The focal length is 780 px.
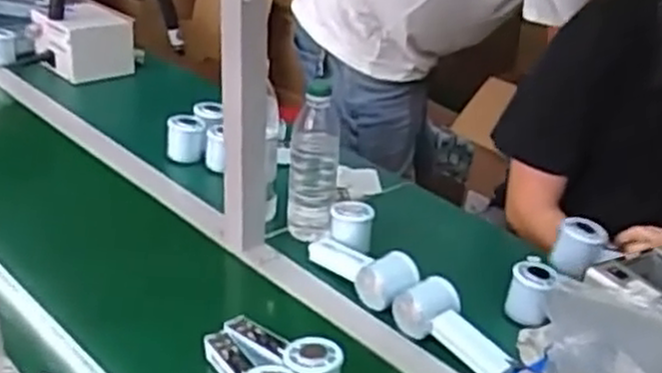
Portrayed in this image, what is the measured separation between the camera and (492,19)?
168.0 cm

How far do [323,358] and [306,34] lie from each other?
3.362 feet

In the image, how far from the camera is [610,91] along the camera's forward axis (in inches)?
44.09

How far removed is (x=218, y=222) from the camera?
1091mm

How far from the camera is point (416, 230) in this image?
122.1 cm

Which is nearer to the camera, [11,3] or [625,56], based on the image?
[625,56]

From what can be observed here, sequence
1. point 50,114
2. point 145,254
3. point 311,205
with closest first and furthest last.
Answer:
1. point 311,205
2. point 145,254
3. point 50,114

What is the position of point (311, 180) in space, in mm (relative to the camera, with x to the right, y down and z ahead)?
(-25, -8, 1017)

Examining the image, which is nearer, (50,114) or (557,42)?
(557,42)

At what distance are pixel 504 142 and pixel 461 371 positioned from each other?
480mm

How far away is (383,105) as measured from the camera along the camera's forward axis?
159.8 centimetres

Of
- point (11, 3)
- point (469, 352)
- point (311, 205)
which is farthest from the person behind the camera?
point (11, 3)

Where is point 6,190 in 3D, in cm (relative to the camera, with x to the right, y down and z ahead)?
(-58.8, 0.8, 146.6)

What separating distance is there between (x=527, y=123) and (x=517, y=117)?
18mm

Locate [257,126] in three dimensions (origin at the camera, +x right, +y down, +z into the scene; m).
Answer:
(-0.097, -0.079, 1.046)

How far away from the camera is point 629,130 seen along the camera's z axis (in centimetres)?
111.9

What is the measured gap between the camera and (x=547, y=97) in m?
1.163

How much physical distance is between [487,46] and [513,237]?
0.695 m

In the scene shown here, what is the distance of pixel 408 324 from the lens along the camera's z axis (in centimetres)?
87.3

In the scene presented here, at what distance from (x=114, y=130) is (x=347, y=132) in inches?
19.24

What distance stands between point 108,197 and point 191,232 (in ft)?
0.623

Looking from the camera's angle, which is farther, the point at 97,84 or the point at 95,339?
the point at 97,84

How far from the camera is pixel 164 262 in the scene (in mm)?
1188
